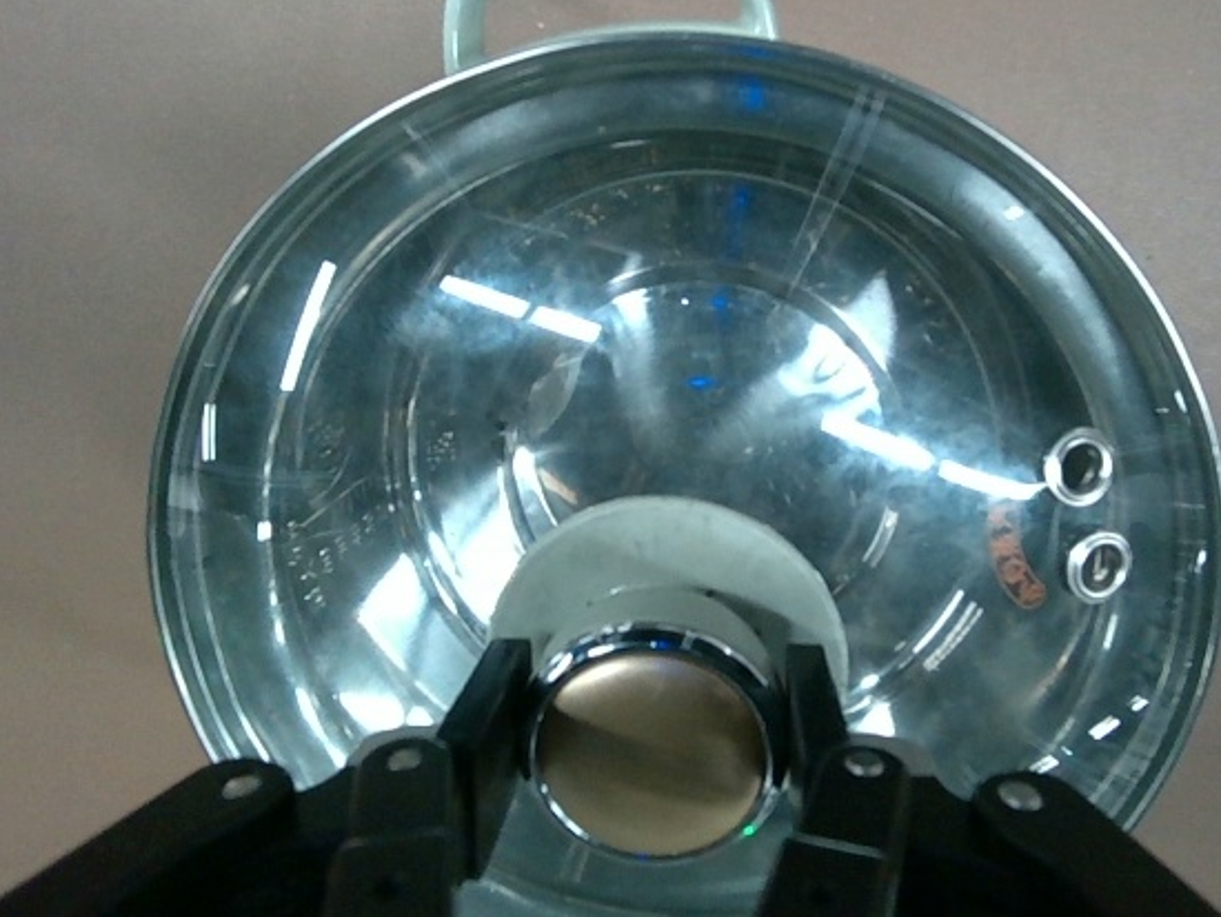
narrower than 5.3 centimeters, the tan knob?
Yes
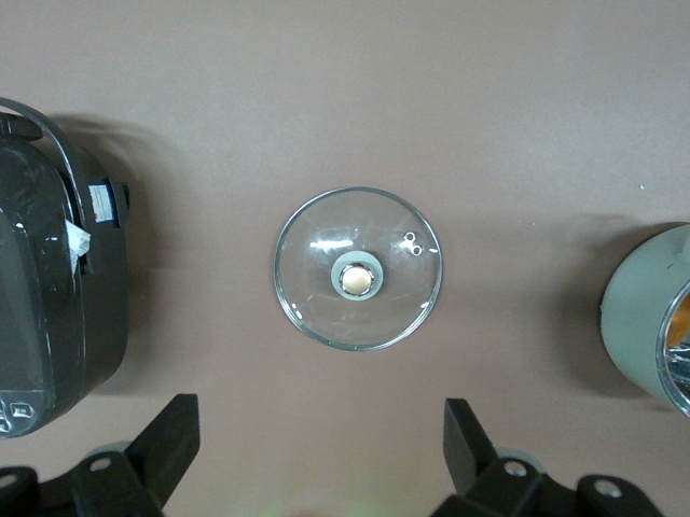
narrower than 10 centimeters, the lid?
No
